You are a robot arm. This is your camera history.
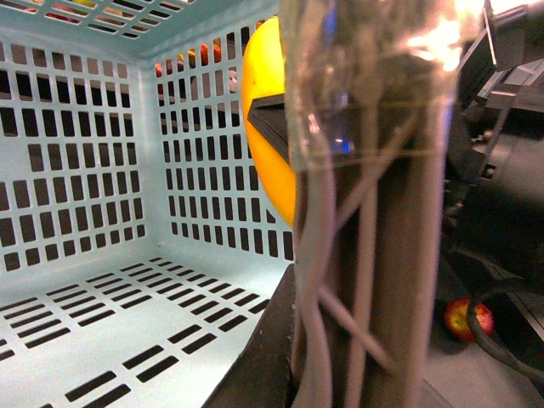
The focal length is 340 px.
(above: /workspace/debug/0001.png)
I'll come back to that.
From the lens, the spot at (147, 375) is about one hundred eighty-seven millimetres away.
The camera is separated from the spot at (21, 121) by two hundred fifty-seven millimetres.
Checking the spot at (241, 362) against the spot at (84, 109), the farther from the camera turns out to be the spot at (84, 109).
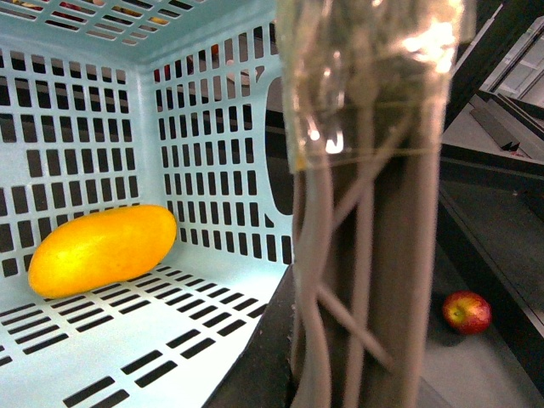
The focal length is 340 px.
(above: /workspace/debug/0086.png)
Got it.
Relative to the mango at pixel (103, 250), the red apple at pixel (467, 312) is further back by three hundred fifty-two millimetres.
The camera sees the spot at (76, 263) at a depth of two hundred fifty millimetres.
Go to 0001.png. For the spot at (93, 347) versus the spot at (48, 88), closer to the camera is the spot at (93, 347).
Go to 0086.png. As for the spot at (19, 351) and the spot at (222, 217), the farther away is the spot at (222, 217).
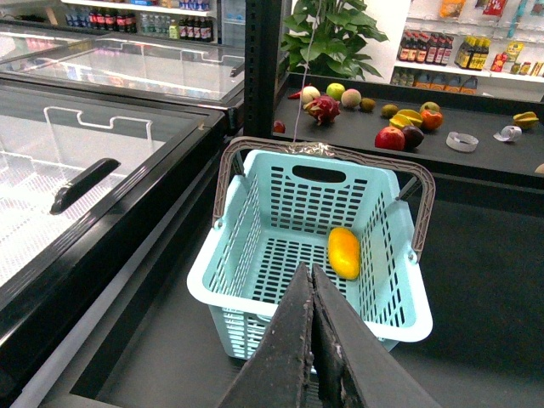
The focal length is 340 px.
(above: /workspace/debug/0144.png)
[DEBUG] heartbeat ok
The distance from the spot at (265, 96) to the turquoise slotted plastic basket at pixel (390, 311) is six hundred sixty-eight millimetres.
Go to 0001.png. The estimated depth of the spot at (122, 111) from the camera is three hundred twenty-two millimetres.
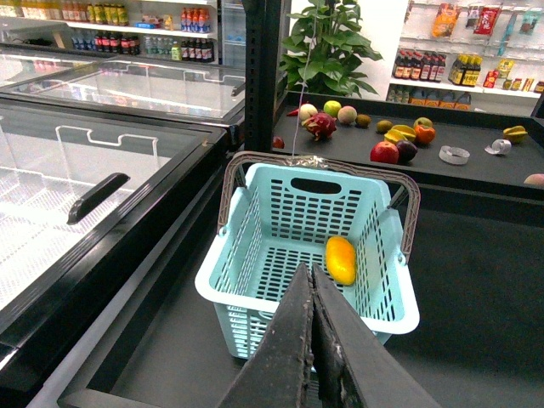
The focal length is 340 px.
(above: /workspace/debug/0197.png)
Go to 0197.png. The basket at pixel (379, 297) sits five hundred twenty millimetres from the camera.
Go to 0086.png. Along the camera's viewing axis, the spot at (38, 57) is two hundred fifty-eight millimetres out.
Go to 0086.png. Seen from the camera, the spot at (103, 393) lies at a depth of one hundred seventy-seven millimetres.
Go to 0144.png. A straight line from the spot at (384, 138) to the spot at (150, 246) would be eight hundred forty-two millimetres long.
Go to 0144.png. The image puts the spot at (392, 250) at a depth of five hundred fourteen millimetres.
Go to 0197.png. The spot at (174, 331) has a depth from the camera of five hundred seventy-four millimetres.
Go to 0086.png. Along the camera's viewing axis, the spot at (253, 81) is two hundred sixty millimetres out.
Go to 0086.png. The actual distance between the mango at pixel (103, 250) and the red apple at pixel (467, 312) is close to six hundred nineteen millimetres.
